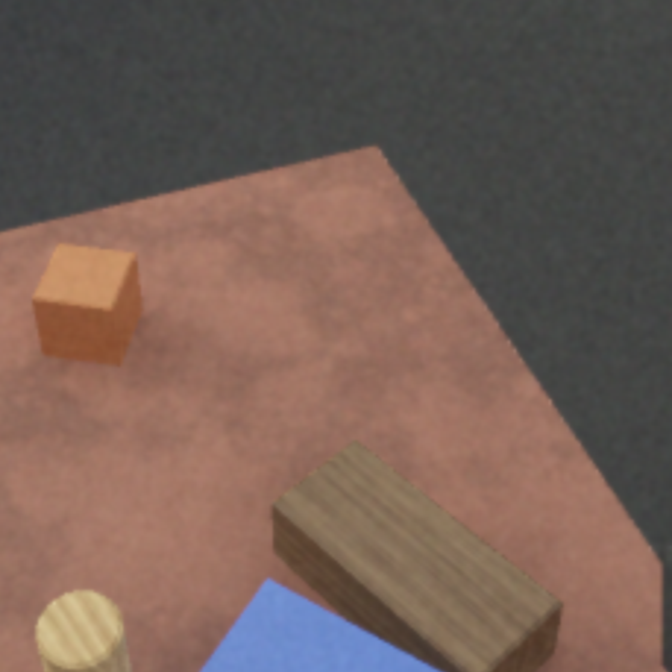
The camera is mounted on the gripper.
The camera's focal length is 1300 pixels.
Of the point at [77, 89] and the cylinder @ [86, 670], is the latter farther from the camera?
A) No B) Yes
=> A)
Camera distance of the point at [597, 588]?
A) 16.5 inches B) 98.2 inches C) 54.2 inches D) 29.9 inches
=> A)
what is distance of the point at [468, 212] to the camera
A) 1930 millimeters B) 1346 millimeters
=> A)
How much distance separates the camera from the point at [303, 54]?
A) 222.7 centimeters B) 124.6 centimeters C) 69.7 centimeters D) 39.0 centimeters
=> A)
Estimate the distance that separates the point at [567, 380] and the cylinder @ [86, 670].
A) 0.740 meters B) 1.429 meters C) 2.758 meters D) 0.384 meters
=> B)
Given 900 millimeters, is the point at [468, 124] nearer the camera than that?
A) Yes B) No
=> B)
